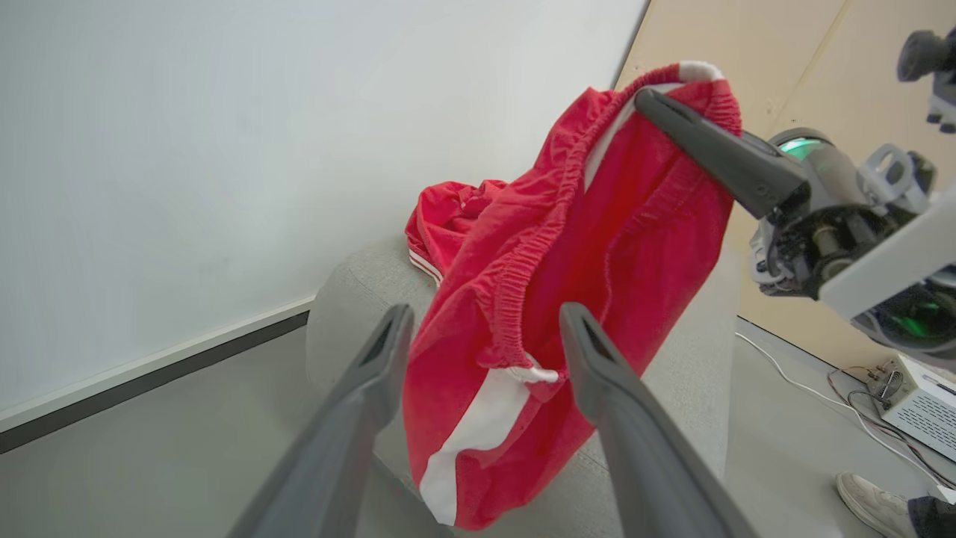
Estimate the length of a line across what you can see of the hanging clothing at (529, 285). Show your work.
Actual size ≈ 29.3 cm
Endpoints: (406, 434), (712, 66)
Size in the image = √((712 - 406)² + (434 - 66)²) = 479 px
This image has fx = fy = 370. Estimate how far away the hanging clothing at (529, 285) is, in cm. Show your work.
Distance = focal length × actual size / size in the image = 370 × 29.3 / 479 = 22.6 cm
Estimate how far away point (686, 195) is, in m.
0.19
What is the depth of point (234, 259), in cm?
61.9
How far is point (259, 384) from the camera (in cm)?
67.8
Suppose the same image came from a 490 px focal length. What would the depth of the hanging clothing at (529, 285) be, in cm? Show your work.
Distance = focal length × actual size / size in the image = 490 × 29.3 / 479 = 30.0 cm
